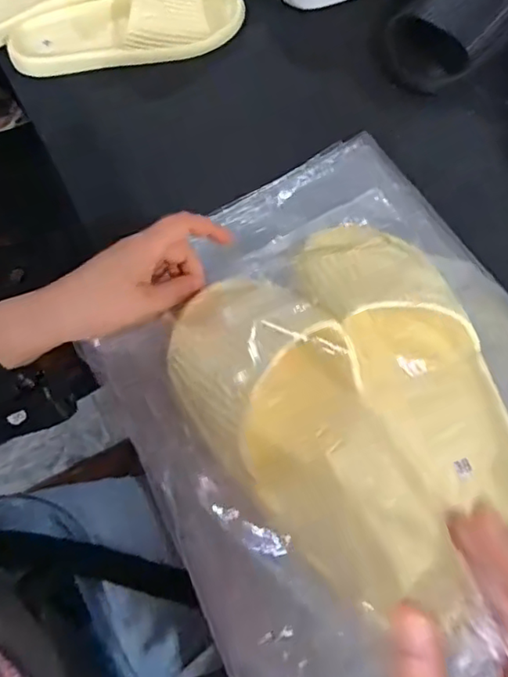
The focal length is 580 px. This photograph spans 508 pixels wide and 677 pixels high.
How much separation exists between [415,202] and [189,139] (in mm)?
244

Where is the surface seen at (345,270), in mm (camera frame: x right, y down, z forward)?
(63, -53, 393)

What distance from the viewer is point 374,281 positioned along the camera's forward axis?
38.8cm

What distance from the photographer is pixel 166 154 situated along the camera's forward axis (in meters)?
0.580

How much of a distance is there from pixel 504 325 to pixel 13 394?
353 mm

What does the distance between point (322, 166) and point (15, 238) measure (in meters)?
0.604

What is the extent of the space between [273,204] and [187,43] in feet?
0.725

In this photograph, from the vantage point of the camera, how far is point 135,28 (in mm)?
533

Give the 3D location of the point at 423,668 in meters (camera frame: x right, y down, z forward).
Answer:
(0.052, 0.094, 0.206)

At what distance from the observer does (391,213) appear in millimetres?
478

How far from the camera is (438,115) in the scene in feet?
1.715

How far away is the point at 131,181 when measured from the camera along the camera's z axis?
595mm

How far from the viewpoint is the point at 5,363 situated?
15.30 inches

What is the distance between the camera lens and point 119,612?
1.861 ft

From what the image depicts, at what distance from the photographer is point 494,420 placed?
0.370 meters

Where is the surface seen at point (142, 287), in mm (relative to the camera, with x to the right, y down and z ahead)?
(-74, -42, 389)
